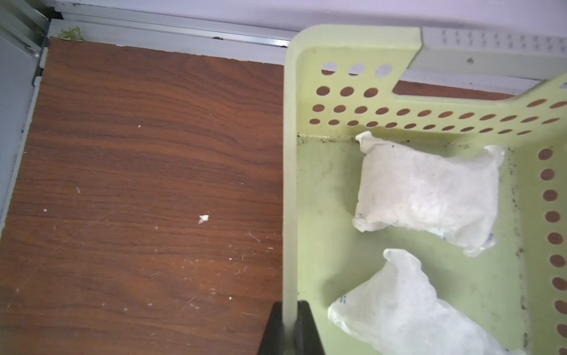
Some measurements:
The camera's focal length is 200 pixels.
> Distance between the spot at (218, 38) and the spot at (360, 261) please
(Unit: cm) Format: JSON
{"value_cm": 22.8}
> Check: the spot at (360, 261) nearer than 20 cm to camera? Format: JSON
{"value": true}
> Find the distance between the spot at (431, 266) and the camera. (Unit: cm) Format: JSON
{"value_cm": 16.2}
